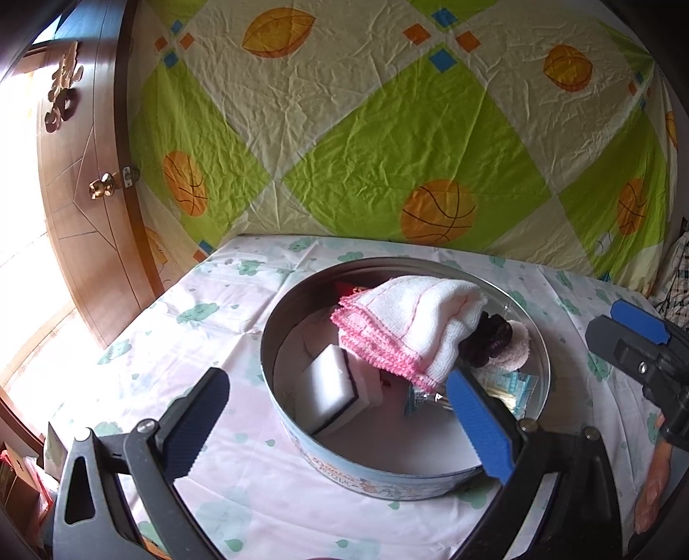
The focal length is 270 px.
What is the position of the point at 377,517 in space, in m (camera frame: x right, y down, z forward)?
(0.029, 0.163, 0.140)

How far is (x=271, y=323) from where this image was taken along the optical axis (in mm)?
235

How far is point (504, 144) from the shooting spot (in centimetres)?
33.5

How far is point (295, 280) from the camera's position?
411 mm

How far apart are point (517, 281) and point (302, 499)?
0.48 m

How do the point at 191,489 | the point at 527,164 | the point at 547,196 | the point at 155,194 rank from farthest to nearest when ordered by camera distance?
the point at 155,194
the point at 547,196
the point at 527,164
the point at 191,489

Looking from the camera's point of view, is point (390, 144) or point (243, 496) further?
point (390, 144)

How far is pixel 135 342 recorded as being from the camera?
283 mm

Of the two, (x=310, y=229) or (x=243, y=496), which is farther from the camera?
(x=310, y=229)

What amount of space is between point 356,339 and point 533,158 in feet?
1.51

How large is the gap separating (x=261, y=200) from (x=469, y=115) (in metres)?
0.43

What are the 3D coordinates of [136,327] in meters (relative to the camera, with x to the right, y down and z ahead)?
(-0.301, 0.049, 0.309)

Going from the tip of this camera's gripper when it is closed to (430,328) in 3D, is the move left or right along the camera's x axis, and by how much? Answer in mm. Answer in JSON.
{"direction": "right", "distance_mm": 70}

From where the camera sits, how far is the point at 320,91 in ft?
1.16

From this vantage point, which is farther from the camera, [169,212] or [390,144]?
[169,212]

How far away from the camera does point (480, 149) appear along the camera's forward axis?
355 millimetres

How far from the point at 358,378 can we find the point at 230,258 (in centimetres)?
39.7

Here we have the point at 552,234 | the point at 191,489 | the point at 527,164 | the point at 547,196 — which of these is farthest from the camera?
the point at 552,234

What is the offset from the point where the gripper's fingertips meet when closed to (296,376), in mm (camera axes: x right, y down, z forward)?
(-39, 45, 115)

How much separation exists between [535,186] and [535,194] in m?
0.02

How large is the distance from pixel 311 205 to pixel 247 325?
0.918 ft

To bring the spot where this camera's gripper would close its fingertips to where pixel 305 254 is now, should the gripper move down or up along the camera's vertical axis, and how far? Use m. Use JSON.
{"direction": "up", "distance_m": 0.111}

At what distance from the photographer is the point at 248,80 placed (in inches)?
13.82

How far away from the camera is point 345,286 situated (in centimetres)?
30.5

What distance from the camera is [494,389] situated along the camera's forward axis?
19.0cm

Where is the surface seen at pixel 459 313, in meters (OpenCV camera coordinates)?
(0.096, 0.015, 0.191)

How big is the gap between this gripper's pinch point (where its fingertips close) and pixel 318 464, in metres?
0.09
